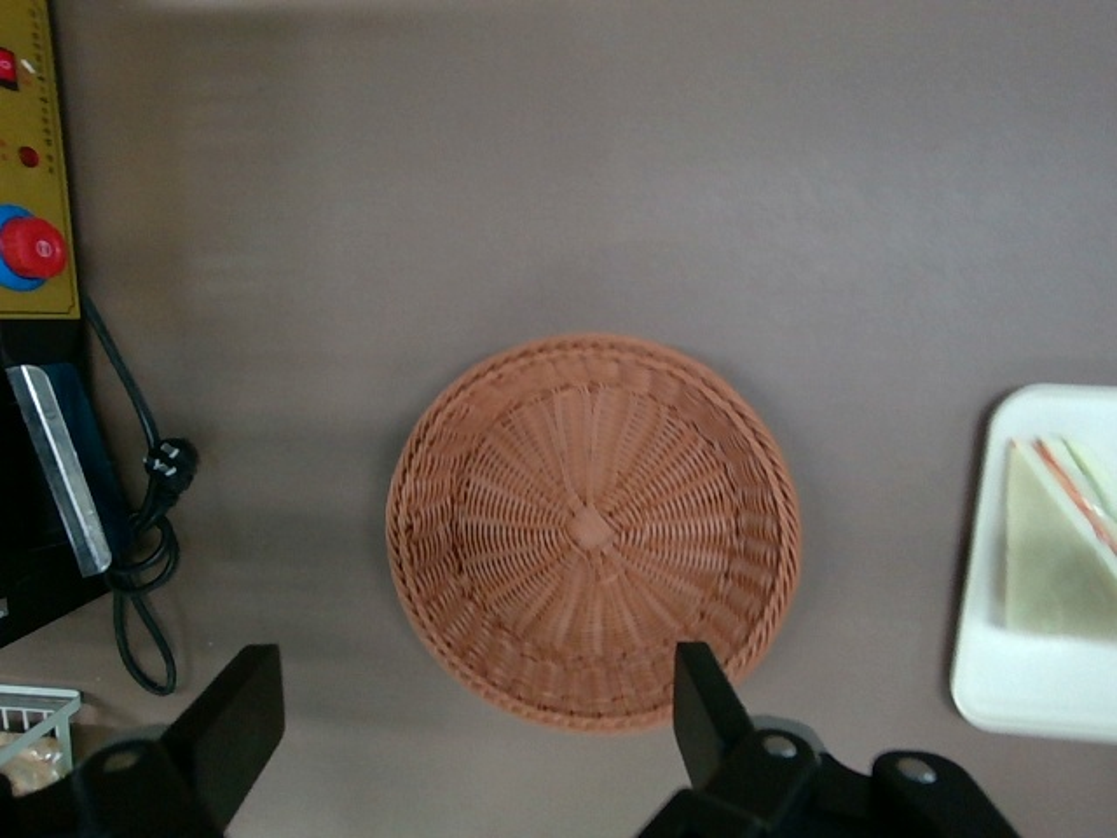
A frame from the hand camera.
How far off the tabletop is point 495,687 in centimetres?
Its height is 5.2 centimeters.

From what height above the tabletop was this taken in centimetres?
It's 51.1 centimeters up.

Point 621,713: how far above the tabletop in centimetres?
It's 5.0 centimeters up.

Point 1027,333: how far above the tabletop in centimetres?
Its height is 0.0 centimeters.

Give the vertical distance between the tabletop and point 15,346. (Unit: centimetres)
It's 7.7 centimeters up.

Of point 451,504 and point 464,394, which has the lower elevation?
Point 451,504 is lower.

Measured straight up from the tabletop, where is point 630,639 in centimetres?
Its height is 1.6 centimeters.

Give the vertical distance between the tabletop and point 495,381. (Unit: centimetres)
It's 4.2 centimeters up.

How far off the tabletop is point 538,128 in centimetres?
It's 0.0 centimeters up.

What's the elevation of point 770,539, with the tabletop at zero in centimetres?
It's 4.4 centimeters up.

